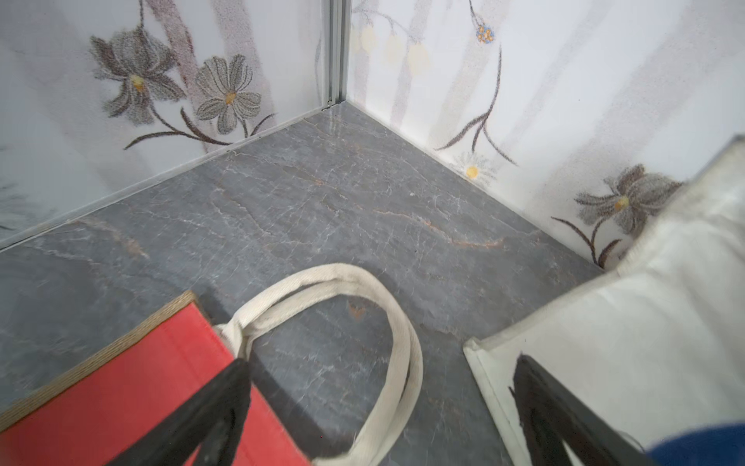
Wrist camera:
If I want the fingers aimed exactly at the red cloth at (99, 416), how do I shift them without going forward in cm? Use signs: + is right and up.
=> [-19.1, -10.0]
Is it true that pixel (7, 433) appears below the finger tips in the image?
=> yes
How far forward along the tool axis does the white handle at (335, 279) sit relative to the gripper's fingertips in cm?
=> 15.6
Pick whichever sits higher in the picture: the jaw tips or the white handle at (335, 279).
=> the white handle at (335, 279)
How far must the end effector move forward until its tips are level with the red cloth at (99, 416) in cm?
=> 4.2
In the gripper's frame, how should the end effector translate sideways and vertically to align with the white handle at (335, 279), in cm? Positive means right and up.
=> [-4.6, -7.8]
